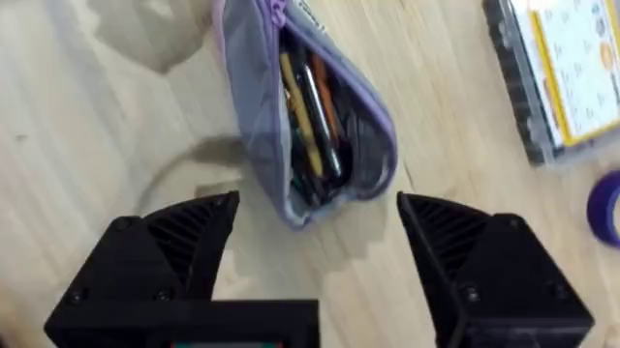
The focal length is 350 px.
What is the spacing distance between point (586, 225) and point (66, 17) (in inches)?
22.77

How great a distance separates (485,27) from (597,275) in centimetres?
32.8

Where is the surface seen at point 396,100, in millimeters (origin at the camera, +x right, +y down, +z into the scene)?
(84, -70, 359)

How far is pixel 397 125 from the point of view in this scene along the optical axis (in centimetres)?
36.2

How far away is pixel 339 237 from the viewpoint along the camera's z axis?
0.363 m

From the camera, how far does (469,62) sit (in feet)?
1.215

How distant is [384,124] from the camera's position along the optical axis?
25.5cm

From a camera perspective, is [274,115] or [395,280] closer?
[274,115]

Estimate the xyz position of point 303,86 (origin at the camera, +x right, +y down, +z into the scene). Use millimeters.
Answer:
(-9, -69, 296)

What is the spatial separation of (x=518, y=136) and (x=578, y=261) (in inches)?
6.87

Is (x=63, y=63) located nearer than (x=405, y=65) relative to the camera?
Yes

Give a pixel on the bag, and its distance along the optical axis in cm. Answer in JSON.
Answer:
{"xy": [301, 116], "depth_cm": 30.8}

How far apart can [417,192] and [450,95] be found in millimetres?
108

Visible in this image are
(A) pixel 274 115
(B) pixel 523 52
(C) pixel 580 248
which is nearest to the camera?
(A) pixel 274 115

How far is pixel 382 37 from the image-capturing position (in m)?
0.350

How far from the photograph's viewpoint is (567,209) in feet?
1.349

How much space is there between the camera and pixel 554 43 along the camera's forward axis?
1.134ft

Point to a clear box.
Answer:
(557, 68)

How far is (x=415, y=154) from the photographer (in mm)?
369
